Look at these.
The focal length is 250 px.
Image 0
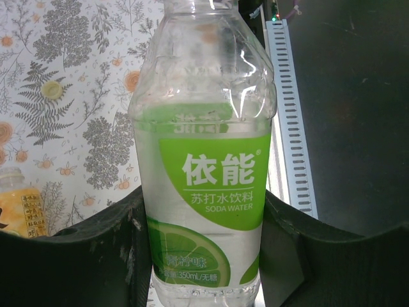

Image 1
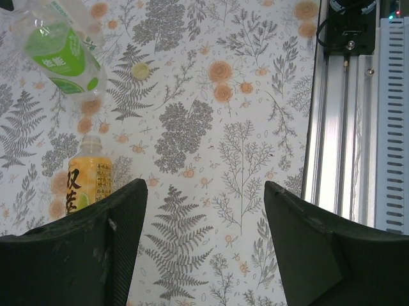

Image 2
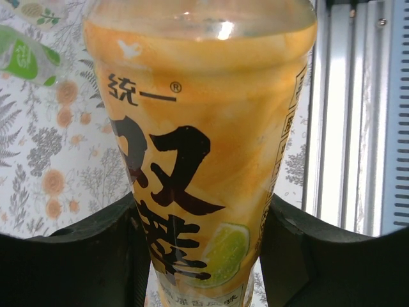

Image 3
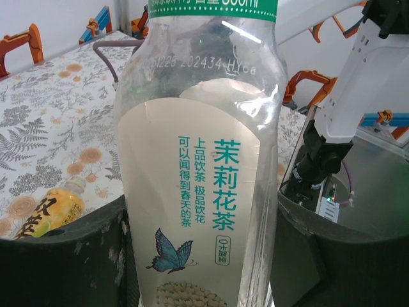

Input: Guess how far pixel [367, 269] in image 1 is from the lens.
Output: 2.2 inches
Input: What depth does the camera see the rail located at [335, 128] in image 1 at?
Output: 14.2 inches
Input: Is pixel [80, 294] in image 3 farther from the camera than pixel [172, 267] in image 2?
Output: No
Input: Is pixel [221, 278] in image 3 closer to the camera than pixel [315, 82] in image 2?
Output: Yes
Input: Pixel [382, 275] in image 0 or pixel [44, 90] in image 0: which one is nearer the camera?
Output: Pixel [382, 275] in image 0
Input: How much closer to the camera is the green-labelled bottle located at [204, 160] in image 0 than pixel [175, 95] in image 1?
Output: 13.3 inches
